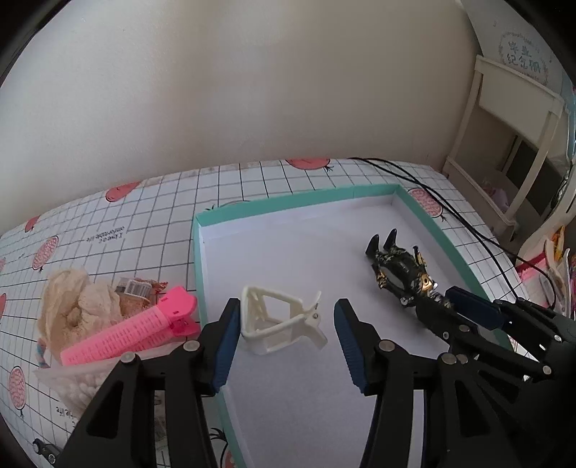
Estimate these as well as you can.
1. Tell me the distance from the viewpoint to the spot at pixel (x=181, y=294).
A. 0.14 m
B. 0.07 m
A. 0.14 m
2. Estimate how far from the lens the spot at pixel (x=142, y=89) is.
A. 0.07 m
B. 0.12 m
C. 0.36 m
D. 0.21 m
D. 0.21 m
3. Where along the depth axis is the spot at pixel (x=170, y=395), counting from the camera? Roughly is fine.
0.05 m
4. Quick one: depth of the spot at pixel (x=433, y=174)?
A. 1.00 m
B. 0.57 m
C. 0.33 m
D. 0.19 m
C. 0.33 m
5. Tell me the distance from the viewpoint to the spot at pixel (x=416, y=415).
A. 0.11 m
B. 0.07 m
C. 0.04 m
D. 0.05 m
A. 0.11 m
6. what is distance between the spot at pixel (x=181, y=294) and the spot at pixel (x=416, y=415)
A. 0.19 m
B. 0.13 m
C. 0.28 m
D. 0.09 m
A. 0.19 m
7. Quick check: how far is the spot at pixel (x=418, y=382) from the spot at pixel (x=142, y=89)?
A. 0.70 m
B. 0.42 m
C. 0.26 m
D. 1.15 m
B. 0.42 m
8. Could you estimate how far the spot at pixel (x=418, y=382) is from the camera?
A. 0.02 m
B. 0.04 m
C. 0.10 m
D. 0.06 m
D. 0.06 m
